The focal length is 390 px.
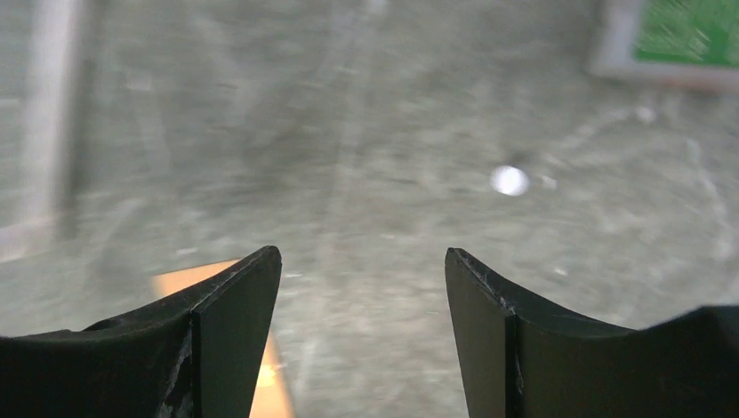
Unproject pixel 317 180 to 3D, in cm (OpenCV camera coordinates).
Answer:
(-4.5, -2.5, 32.9)

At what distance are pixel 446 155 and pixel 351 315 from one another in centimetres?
16.1

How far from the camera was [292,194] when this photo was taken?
338 millimetres

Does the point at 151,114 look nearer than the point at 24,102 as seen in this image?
Yes

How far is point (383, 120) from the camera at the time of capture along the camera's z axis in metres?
0.30

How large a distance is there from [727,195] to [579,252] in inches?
3.88

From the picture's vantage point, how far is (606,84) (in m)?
0.26

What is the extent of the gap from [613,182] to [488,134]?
93 mm

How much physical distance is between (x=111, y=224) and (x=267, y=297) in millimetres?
355

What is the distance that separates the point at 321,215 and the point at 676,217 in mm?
264

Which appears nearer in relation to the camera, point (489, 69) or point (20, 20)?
point (489, 69)

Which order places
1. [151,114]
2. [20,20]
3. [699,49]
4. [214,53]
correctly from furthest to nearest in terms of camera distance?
1. [20,20]
2. [151,114]
3. [214,53]
4. [699,49]

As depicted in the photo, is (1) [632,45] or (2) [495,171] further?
(2) [495,171]

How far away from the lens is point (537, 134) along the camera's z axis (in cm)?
27.6

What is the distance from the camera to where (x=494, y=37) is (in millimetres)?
272

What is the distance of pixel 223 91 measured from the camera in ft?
1.11

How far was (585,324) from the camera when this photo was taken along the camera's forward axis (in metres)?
0.07

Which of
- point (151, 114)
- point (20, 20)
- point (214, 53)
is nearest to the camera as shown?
point (214, 53)

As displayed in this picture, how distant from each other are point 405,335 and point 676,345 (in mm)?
307

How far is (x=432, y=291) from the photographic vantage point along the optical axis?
0.32 meters

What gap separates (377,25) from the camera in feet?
0.96

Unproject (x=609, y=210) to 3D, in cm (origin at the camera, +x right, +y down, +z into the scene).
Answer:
(17.2, 0.1, 27.1)

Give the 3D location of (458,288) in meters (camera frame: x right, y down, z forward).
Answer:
(0.028, 0.025, 0.123)
